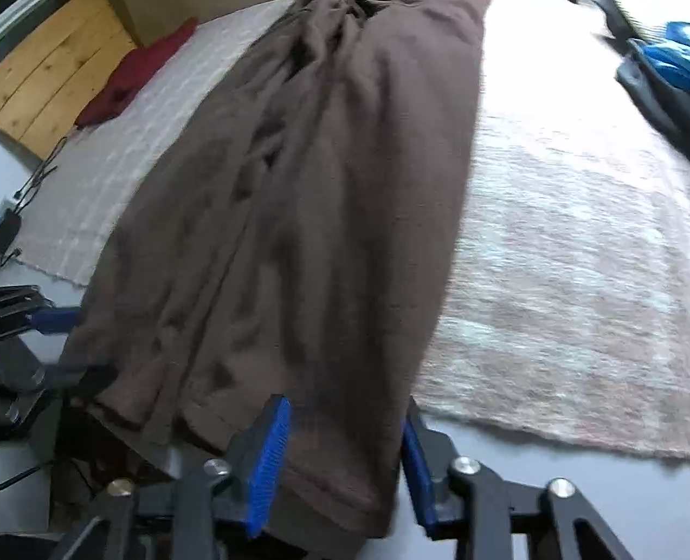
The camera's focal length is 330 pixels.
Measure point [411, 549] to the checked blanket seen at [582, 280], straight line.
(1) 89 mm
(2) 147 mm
2
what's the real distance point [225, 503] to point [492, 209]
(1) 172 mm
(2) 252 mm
1
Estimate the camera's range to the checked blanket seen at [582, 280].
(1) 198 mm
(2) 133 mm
2
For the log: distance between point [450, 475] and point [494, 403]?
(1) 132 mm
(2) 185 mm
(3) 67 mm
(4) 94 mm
3
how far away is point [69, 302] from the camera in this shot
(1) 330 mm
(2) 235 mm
2
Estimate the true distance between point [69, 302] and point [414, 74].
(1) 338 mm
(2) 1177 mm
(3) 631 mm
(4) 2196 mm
1
